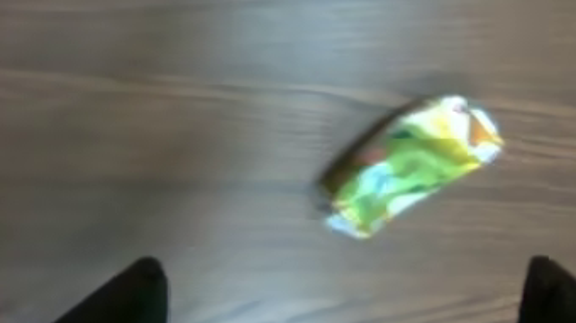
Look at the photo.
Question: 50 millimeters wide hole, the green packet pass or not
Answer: no

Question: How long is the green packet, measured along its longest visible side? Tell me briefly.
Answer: Lengthwise, the green packet comes in at around 130 millimeters.

